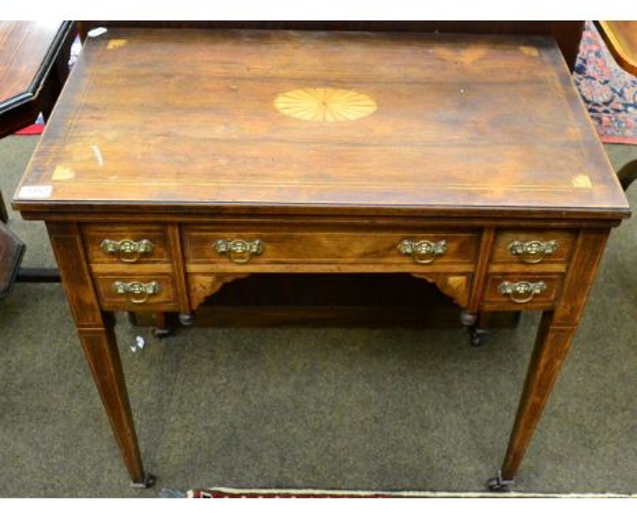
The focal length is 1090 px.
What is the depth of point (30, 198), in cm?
155.5
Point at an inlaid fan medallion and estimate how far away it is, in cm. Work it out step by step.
Pixel: (325, 104)
Opposite edges: (274, 102), (376, 105)
Size in pixels = √((376 - 274)² + (105 - 102)²) = 102 px
True size ≈ 16.5 cm
Distance from the camera = focal length · true size / size in pixels = 1090 · 16.5 / 102 = 176.3 cm
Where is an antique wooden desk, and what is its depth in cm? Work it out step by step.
Pixel: (324, 181)
Opposite edges: (25, 176), (618, 187)
Size in pixels = √((618 - 25)² + (187 - 176)²) = 593 px
True size ≈ 90.8 cm
Distance from the camera = focal length · true size / size in pixels = 1090 · 90.8 / 593 = 166.9 cm
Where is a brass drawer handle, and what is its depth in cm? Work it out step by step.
Pixel: (127, 248)
Opposite edges: (101, 248), (151, 249)
Size in pixels = √((151 - 101)² + (249 - 248)²) = 50 px
True size ≈ 7.5 cm
Distance from the camera = focal length · true size / size in pixels = 1090 · 7.5 / 50 = 163.5 cm
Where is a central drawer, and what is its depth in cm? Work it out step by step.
Pixel: (327, 245)
Opposite edges: (183, 242), (477, 248)
Size in pixels = √((477 - 183)² + (248 - 242)²) = 294 px
True size ≈ 44.2 cm
Distance from the camera = focal length · true size / size in pixels = 1090 · 44.2 / 294 = 163.9 cm
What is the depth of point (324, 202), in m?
1.567
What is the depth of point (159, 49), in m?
1.895
